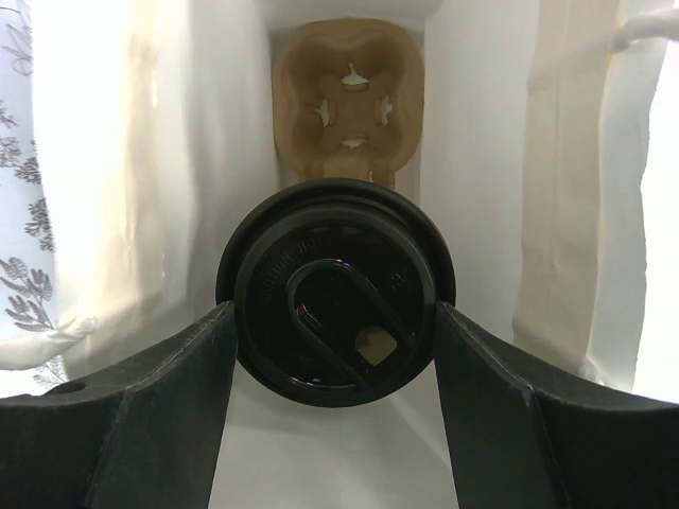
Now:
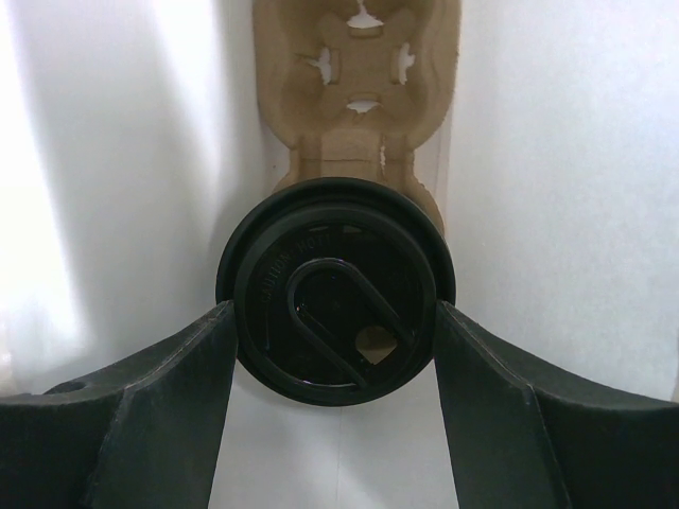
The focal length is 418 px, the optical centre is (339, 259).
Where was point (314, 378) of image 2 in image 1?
moved
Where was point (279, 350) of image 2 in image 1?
moved
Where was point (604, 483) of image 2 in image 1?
on the gripper
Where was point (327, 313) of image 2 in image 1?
moved
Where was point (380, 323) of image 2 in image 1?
moved
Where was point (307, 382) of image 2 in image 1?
moved
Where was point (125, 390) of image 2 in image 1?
on the gripper
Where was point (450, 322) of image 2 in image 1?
on the gripper
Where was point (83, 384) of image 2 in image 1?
on the gripper
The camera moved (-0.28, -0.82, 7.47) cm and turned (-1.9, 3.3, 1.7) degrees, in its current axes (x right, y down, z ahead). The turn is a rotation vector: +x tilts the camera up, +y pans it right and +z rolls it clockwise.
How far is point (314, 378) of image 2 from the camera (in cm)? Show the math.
Match in image 1: it moved, so can't triangulate
Depth ≈ 14.8 cm
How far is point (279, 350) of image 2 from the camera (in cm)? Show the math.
Match in image 1: it moved, so can't triangulate
Depth ≈ 14.7 cm
